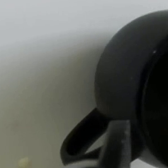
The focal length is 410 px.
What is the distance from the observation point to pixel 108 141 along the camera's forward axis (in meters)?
0.139

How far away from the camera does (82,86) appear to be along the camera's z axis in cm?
31.5

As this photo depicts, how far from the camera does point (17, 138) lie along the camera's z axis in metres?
0.311

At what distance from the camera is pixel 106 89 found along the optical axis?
25.7cm

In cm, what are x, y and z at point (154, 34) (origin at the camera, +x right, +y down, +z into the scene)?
(4.1, -2.9, 23.8)

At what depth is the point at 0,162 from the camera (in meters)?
0.311

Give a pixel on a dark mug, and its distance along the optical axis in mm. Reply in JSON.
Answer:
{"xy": [126, 71], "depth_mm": 233}

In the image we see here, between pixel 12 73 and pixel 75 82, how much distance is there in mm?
45

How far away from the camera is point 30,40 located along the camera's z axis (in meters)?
0.304

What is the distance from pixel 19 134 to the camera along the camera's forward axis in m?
0.311

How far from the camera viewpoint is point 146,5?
0.316m

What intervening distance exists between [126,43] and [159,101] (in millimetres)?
50

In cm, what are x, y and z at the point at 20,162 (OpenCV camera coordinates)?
(-4.5, 5.8, 31.4)
